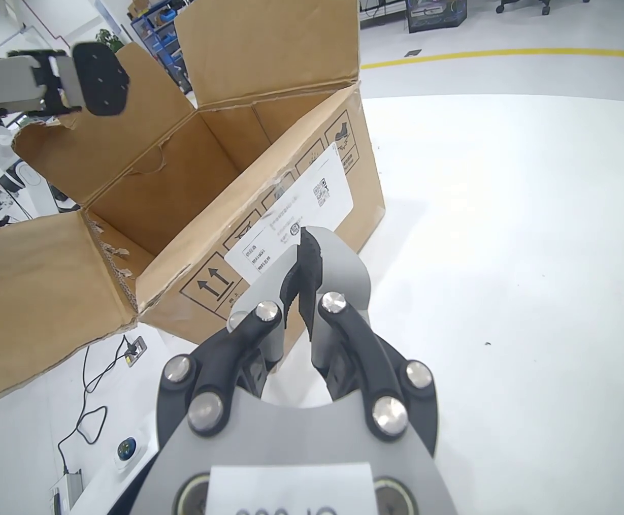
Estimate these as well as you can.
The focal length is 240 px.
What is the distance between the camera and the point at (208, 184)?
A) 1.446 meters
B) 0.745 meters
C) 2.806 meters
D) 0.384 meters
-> D) 0.384 meters
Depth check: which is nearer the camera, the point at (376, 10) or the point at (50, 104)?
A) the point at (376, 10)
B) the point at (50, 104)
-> B) the point at (50, 104)
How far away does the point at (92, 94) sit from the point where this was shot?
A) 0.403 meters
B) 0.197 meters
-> B) 0.197 meters
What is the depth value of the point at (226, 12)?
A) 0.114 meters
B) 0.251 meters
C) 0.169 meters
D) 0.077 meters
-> B) 0.251 meters
